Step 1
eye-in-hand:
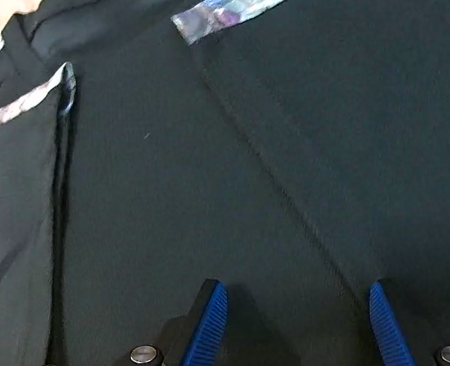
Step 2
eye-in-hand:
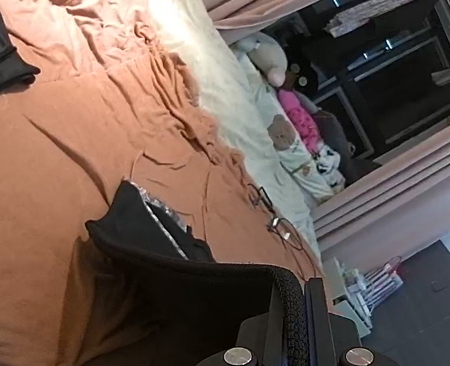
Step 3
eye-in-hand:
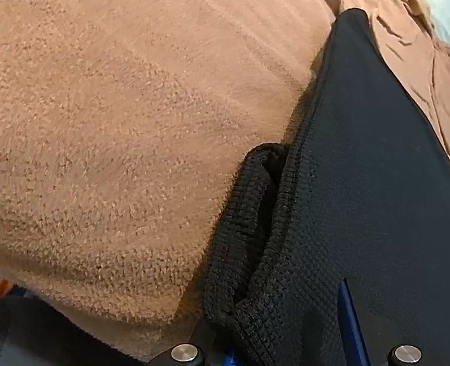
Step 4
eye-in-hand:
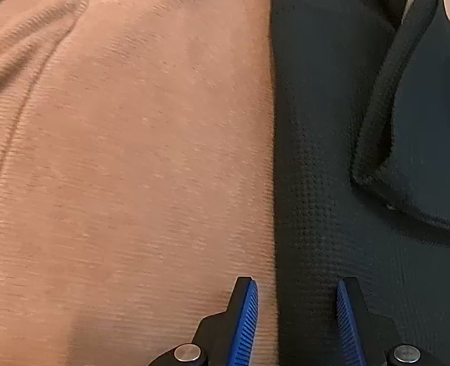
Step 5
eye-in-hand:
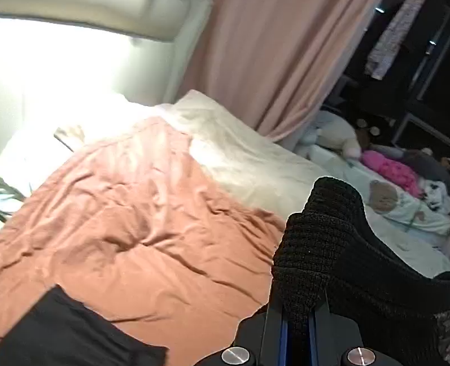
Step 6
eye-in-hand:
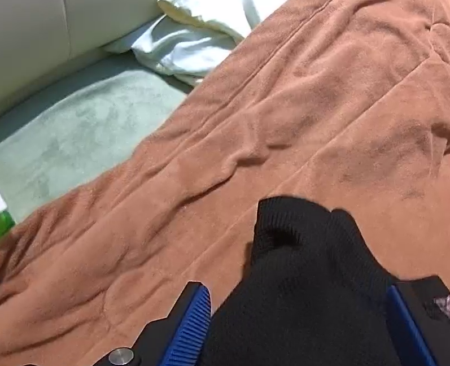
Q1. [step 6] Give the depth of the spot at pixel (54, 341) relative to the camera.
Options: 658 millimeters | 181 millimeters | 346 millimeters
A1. 181 millimeters

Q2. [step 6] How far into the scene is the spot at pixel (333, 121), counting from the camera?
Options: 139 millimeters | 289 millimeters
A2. 289 millimeters

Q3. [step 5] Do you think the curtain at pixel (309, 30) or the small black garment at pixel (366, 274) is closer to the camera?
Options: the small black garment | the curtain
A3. the small black garment

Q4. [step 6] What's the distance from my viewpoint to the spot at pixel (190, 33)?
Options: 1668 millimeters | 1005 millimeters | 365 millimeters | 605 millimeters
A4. 365 millimeters

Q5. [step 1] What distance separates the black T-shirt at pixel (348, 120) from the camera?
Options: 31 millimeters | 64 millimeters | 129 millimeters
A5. 129 millimeters

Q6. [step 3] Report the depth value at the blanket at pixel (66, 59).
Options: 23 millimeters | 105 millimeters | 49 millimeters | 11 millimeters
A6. 105 millimeters

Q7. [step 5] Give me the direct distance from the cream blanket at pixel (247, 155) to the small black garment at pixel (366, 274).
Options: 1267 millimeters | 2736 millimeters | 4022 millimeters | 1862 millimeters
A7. 1267 millimeters

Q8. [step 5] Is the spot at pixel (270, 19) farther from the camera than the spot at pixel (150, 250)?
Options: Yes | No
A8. Yes

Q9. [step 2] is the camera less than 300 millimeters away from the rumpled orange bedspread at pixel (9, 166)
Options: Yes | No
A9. No

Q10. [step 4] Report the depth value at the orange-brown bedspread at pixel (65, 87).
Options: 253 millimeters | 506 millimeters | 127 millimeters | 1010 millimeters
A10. 127 millimeters

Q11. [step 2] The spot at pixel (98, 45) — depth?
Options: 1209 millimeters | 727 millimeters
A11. 727 millimeters

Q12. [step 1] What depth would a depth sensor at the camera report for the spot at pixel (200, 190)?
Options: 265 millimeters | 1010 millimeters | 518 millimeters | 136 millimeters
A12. 136 millimeters

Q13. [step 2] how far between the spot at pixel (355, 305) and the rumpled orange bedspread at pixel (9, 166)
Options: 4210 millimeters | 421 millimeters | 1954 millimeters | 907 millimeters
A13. 1954 millimeters

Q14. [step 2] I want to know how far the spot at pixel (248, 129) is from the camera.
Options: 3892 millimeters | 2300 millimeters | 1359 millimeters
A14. 1359 millimeters

